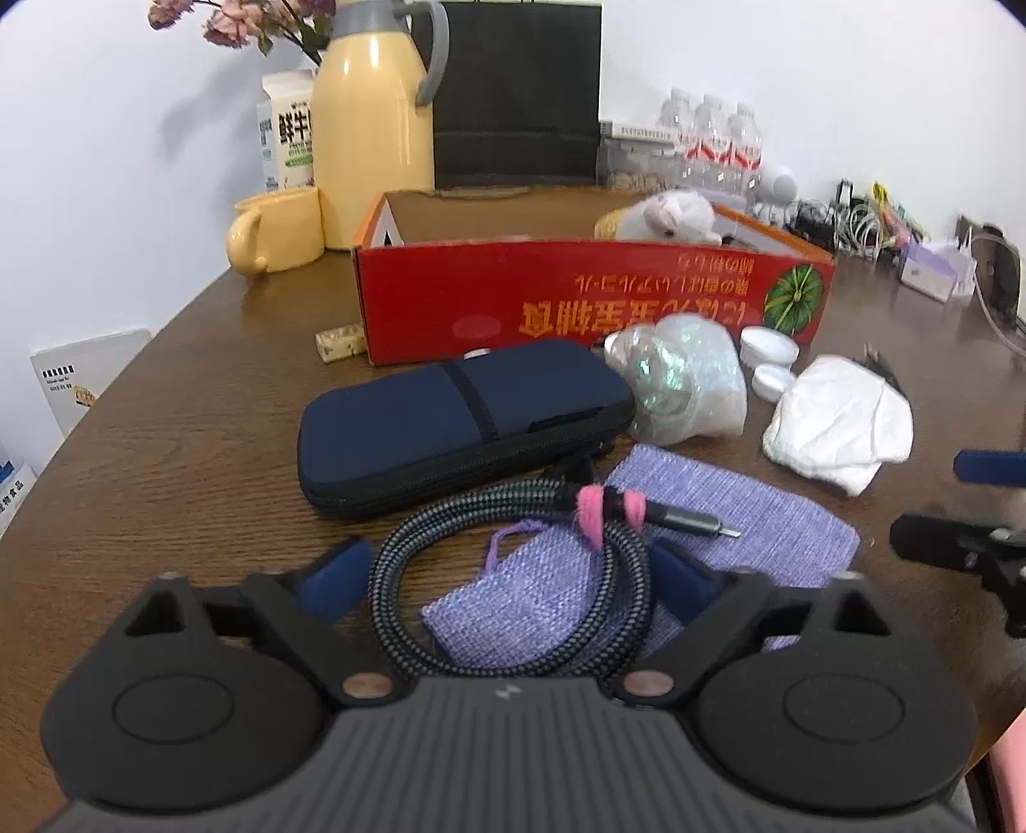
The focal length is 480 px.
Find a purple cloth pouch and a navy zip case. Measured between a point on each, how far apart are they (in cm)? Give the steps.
Purple cloth pouch: pixel (772, 527), depth ≈ 15.7 cm
Navy zip case: pixel (462, 416), depth ≈ 17.8 cm
Difference in the image plane ≈ 12.3 cm
Depth difference = 17.8 − 15.7 = 2.1 cm
Distance = √(difference in the image plane² + depth difference²) = √(12.3² + 2.1²) = 12.5 cm
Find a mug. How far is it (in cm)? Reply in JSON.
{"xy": [276, 230], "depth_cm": 41.6}
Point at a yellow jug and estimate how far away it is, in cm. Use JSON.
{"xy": [372, 122], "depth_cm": 40.4}
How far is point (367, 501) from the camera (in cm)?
16.4
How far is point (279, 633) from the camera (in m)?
0.070
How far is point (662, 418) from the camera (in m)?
0.192
